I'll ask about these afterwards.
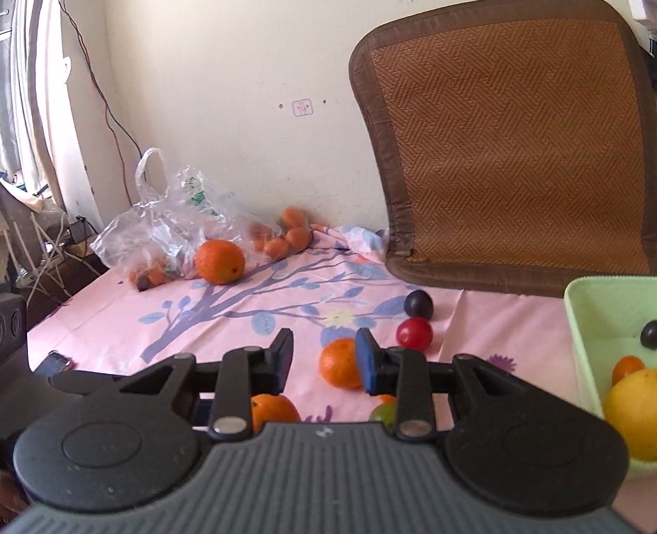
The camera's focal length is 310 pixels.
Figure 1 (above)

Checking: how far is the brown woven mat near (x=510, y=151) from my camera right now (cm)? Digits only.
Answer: 29.5
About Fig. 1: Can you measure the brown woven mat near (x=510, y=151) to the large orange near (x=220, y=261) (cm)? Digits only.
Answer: 38.4
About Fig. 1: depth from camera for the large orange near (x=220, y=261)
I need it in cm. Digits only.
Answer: 39.7
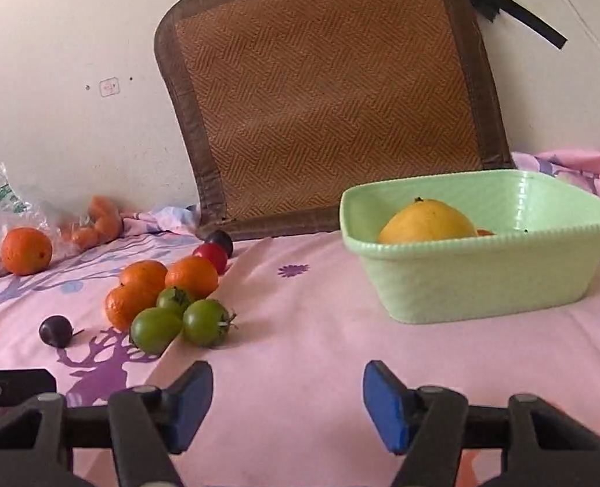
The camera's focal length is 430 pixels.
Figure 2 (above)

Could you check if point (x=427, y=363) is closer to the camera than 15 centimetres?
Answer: no
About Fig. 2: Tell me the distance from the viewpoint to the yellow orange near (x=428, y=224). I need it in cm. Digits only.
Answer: 22.2
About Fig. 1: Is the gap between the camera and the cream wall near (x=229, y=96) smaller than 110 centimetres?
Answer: yes
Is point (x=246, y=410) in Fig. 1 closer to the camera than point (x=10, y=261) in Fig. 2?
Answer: yes
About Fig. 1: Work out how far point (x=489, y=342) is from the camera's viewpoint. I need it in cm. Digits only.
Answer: 22.8
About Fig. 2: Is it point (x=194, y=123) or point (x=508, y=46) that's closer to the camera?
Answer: point (x=508, y=46)
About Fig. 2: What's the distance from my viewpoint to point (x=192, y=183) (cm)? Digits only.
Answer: 57.2
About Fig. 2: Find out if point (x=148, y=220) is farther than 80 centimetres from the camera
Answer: no
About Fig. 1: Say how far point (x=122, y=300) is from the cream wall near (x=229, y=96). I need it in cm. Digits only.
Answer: 38.8
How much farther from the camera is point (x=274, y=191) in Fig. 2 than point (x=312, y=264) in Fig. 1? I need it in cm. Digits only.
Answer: 9.6
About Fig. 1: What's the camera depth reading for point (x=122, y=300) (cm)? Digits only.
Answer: 42.8
